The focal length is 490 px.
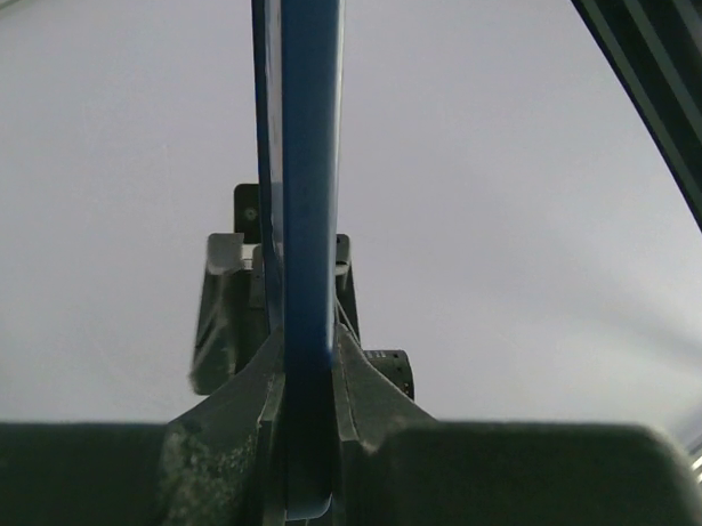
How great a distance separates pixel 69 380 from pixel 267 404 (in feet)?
1.923

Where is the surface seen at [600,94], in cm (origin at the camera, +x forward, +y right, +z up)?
(73.0, 35.9, 24.3)

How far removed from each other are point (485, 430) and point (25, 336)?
65.3 cm

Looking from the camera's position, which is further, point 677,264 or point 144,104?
point 677,264

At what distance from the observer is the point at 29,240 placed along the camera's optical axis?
1.829 ft

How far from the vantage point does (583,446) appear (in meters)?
0.034

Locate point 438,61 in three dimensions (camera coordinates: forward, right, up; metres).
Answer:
(0.671, 0.117, 0.272)

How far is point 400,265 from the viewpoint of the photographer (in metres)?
0.658

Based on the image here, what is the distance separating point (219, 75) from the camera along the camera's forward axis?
62.4cm

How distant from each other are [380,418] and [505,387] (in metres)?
0.662

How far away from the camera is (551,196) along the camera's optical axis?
709 mm

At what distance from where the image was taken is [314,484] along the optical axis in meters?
0.101

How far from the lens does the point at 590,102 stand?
2.381 feet

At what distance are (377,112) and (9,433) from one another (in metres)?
0.657

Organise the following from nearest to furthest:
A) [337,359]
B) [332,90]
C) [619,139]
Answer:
[332,90], [337,359], [619,139]

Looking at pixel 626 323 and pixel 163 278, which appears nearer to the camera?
pixel 163 278

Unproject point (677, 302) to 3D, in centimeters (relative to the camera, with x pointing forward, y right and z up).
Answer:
(75.7, 48.6, -6.0)

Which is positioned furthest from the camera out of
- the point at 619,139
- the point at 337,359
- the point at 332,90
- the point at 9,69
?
the point at 619,139

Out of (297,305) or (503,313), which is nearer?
(297,305)

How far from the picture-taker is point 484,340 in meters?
0.684

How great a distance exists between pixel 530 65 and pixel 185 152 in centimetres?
48.8

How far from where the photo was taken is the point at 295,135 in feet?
0.272

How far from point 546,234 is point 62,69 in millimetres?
668
